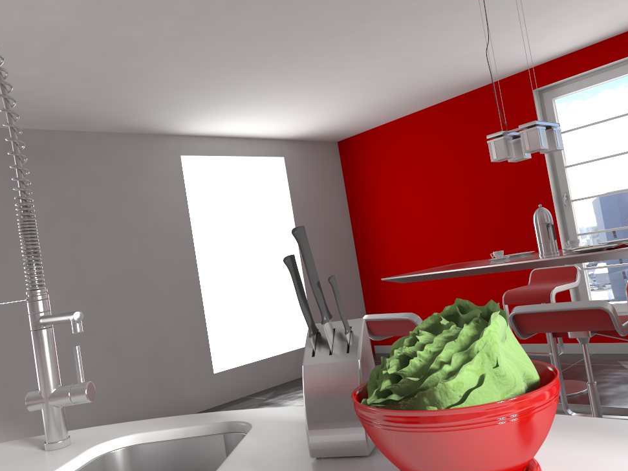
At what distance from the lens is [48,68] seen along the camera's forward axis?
11.6 ft

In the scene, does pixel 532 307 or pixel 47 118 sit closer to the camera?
pixel 532 307

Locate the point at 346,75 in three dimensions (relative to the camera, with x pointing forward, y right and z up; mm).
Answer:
(4561, 257, 1272)

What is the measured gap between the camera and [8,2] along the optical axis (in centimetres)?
271

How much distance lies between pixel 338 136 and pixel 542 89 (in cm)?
237

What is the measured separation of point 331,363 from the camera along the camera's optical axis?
0.82 metres

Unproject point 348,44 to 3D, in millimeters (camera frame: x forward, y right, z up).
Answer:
(3915, 238, 1303)

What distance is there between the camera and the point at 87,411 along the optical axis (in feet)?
15.1

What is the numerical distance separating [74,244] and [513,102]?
4.09 m

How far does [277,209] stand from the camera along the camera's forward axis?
657 cm

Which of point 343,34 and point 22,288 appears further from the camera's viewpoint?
point 22,288

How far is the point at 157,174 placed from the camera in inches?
210

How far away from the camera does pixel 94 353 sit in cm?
470

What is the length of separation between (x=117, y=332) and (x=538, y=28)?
162 inches

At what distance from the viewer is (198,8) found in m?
3.07

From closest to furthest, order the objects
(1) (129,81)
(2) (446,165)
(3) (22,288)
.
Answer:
(1) (129,81) → (3) (22,288) → (2) (446,165)

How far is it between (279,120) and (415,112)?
1.54 m

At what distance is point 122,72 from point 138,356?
2431 millimetres

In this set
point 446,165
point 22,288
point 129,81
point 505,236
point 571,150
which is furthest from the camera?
point 446,165

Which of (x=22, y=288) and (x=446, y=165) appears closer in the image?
(x=22, y=288)

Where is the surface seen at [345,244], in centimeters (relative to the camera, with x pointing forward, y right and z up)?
(686, 38, -11)

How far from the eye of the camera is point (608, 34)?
4.60 metres

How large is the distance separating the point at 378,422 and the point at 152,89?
401 cm
